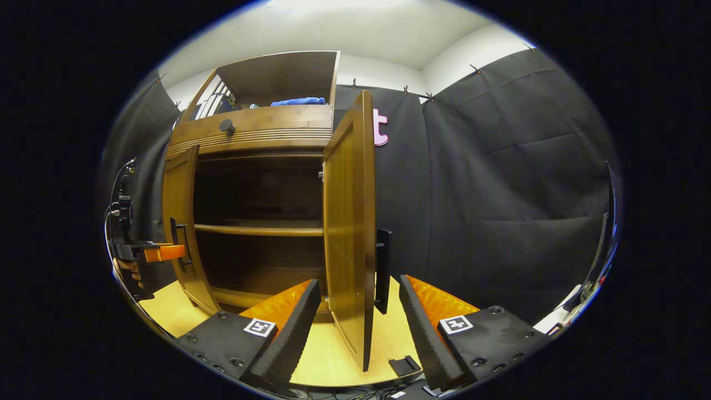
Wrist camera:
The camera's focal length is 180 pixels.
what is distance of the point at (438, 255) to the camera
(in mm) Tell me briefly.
About 910 millimeters.
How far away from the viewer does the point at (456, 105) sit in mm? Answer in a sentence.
It's 781 millimeters away.
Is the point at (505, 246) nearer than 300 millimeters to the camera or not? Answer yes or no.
No
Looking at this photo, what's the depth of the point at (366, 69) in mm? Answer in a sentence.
It's roughly 1070 millimeters from the lens.
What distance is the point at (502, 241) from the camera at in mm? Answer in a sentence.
The point at (502, 241) sits about 575 millimeters away.
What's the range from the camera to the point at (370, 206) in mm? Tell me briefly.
About 160 millimeters from the camera.
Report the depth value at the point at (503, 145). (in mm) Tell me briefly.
Approximately 565 millimeters.
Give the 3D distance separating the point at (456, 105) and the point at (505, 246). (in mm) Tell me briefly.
Roughly 910 millimeters.
